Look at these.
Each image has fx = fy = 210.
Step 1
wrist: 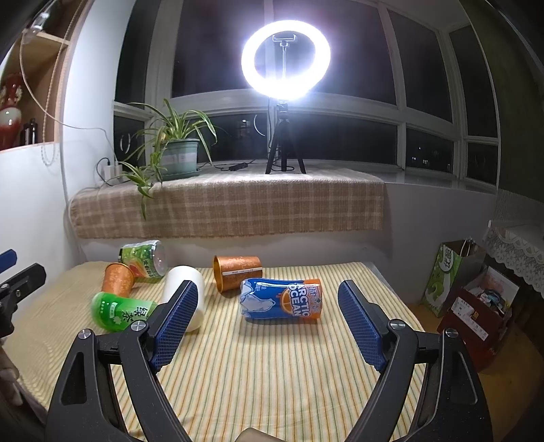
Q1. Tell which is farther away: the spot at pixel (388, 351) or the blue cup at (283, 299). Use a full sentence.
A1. For the spot at pixel (388, 351) versus the blue cup at (283, 299), the deeper object is the blue cup at (283, 299).

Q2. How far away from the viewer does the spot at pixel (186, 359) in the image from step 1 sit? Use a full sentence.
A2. The spot at pixel (186, 359) in the image from step 1 is at a depth of 0.232 metres.

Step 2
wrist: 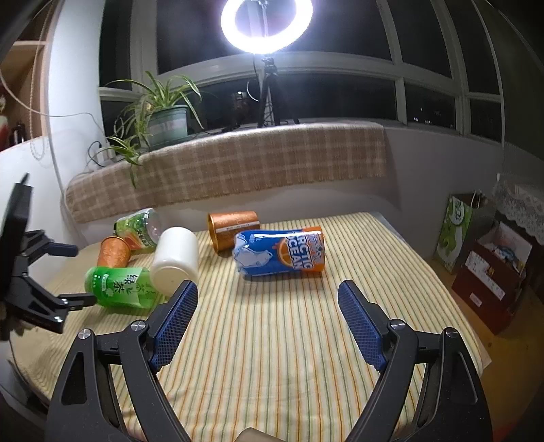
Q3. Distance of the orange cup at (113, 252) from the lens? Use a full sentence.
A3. The z-distance from the camera to the orange cup at (113, 252) is 0.311 metres.

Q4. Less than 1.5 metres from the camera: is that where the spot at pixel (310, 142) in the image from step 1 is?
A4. Yes

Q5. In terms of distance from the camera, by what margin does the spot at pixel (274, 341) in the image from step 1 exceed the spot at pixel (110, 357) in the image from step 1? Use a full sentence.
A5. The front-to-back separation from the spot at pixel (110, 357) in the image from step 1 back to the spot at pixel (274, 341) in the image from step 1 is 0.219 metres.

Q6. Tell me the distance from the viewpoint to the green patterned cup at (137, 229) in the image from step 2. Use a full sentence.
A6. The estimated depth of the green patterned cup at (137, 229) in the image from step 2 from the camera is 0.362 metres.

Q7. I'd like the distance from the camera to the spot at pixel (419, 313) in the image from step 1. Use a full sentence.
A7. In camera coordinates, the spot at pixel (419, 313) in the image from step 1 has a depth of 0.552 metres.

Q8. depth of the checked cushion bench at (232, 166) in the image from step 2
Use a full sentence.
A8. The camera is separated from the checked cushion bench at (232, 166) in the image from step 2 by 0.434 metres.

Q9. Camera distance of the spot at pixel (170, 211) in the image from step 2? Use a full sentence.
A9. The range from the camera to the spot at pixel (170, 211) in the image from step 2 is 0.478 metres.

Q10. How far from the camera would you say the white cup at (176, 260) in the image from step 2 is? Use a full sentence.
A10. Relative to the camera, the white cup at (176, 260) in the image from step 2 sits at a depth of 0.254 metres.

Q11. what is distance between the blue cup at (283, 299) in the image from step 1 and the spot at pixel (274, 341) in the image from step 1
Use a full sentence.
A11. The distance from the blue cup at (283, 299) in the image from step 1 to the spot at pixel (274, 341) in the image from step 1 is 0.066 metres.

